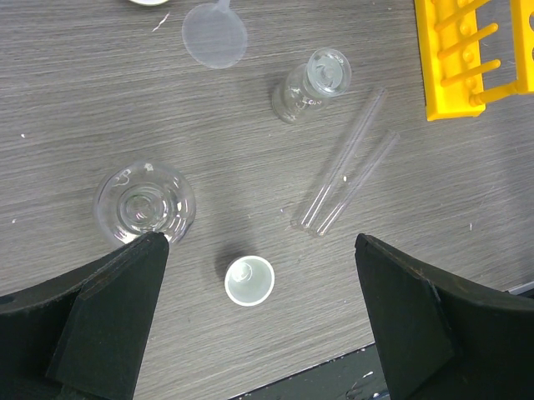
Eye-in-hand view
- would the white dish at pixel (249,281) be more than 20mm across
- yes
